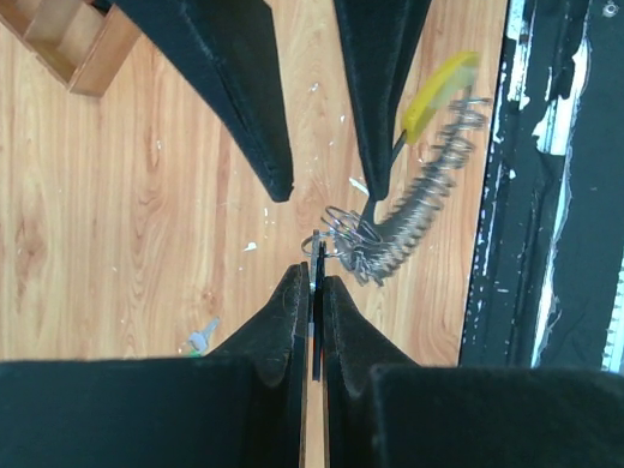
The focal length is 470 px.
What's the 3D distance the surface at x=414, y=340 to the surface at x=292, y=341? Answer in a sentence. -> The distance separating the surface at x=414, y=340 and the surface at x=292, y=341 is roughly 39.6 centimeters.
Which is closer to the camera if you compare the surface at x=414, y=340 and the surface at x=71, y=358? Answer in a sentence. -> Measured from the camera, the closer of the surface at x=414, y=340 and the surface at x=71, y=358 is the surface at x=414, y=340.
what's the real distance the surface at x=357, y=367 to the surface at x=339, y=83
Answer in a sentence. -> A straight line from the surface at x=357, y=367 to the surface at x=339, y=83 would be 41.4 centimeters long.
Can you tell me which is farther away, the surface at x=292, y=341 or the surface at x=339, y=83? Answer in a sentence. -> For the surface at x=292, y=341 versus the surface at x=339, y=83, the deeper object is the surface at x=339, y=83.
